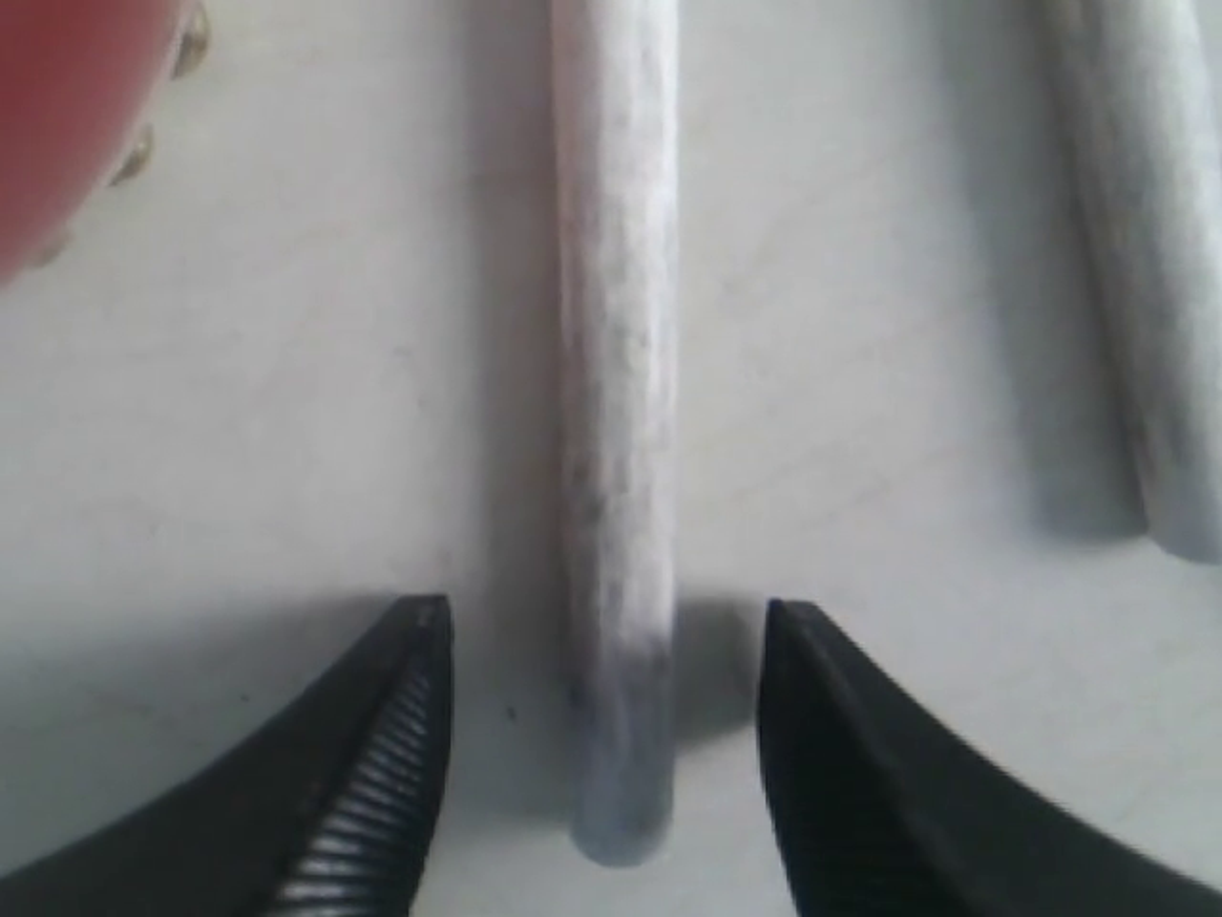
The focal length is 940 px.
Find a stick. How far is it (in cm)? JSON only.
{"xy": [617, 46], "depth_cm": 10.5}
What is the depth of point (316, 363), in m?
0.115
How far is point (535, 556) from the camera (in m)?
0.122
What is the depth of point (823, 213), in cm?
11.2
